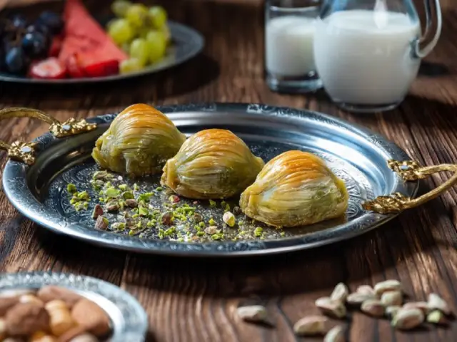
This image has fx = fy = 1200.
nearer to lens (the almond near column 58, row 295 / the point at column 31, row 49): The almond near column 58, row 295.
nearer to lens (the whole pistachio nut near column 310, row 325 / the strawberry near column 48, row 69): The whole pistachio nut.
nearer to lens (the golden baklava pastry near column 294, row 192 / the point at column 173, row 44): The golden baklava pastry near column 294, row 192.
